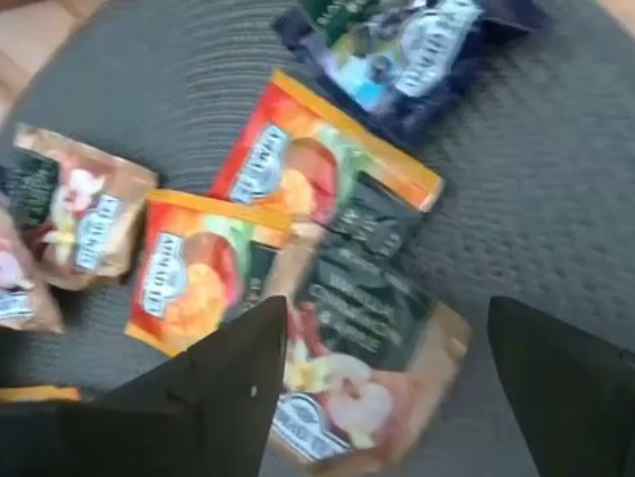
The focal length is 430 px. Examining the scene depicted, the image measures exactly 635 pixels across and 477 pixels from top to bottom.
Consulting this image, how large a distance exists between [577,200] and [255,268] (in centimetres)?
10.3

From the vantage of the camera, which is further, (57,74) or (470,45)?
(57,74)

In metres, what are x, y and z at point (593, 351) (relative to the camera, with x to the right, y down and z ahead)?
(0.048, 0.020, 0.070)

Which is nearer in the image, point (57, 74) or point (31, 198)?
point (31, 198)

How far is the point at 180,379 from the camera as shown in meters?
0.07

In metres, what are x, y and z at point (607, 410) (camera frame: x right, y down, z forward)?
(0.045, 0.026, 0.062)

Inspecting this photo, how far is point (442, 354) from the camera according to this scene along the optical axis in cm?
11.4

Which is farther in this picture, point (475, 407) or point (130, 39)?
point (130, 39)

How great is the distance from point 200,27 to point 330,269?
126mm

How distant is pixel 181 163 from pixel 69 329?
0.10 metres

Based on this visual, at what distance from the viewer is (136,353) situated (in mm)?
188

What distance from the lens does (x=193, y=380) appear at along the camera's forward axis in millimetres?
64

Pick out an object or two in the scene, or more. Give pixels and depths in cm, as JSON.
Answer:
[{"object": "dark-and-pale sachet", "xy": [363, 312], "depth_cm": 12.7}]

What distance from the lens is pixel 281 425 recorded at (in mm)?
137

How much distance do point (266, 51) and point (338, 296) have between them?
0.331 feet

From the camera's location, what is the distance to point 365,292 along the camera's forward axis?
0.419 ft

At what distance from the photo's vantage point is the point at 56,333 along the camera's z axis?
8.57 inches

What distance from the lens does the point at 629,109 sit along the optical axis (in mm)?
105
